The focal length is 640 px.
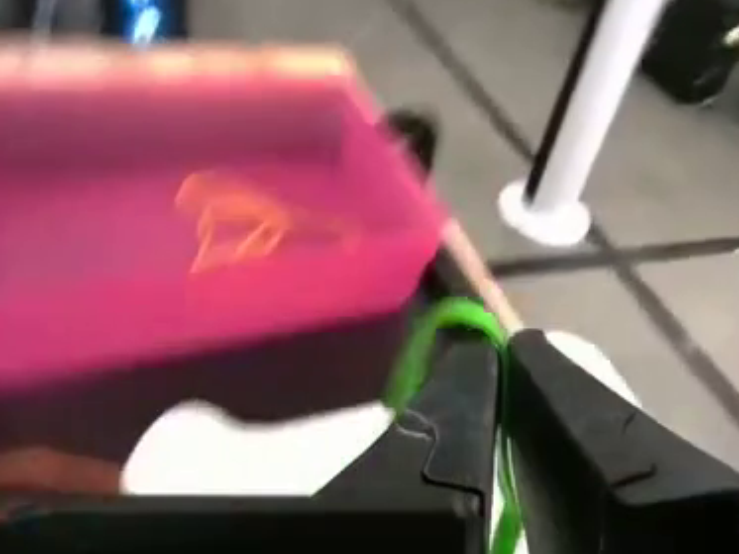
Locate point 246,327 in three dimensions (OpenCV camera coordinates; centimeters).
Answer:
(-6.6, 2.7, 36.4)

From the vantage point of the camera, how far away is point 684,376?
155.8 centimetres

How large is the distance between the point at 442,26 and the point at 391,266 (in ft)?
9.707

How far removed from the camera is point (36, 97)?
41.5cm

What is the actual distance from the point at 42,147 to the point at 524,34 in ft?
10.272

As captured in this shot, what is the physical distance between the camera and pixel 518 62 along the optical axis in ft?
9.482

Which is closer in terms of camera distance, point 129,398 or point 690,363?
point 129,398

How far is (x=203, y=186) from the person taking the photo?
463mm

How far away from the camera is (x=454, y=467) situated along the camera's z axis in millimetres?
62

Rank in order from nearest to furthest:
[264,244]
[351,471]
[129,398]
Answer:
1. [351,471]
2. [129,398]
3. [264,244]

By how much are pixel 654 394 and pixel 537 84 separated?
1.676m

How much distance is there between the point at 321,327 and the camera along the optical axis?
0.386m

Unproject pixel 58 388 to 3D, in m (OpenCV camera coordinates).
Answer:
(-0.149, 0.054, 0.333)

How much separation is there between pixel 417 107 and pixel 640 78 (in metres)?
1.334

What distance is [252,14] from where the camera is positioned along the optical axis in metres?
2.778

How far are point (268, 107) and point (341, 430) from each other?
28.0cm

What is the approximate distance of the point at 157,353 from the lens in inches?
13.97

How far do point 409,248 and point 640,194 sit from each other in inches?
81.15

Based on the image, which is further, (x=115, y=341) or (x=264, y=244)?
(x=264, y=244)

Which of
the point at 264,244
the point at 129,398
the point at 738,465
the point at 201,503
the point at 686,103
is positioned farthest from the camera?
the point at 686,103

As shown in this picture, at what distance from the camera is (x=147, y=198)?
1.463ft

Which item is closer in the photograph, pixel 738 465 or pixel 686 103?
pixel 738 465

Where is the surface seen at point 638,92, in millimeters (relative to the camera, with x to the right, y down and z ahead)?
(1271, -875, 2877)
